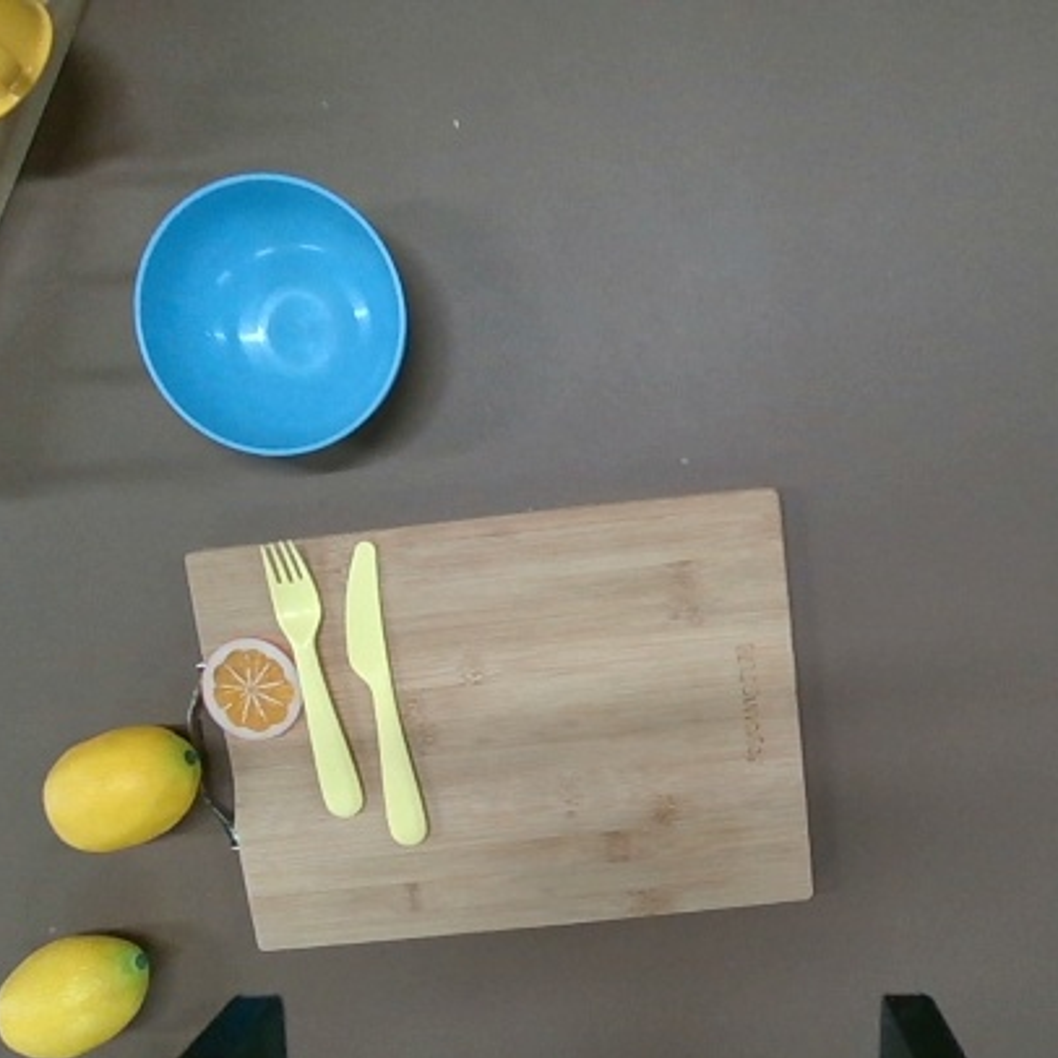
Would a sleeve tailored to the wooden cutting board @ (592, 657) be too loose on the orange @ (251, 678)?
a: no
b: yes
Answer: b
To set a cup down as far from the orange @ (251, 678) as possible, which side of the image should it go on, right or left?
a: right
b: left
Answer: a
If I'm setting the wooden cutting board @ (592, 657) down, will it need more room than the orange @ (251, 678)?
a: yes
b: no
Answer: a
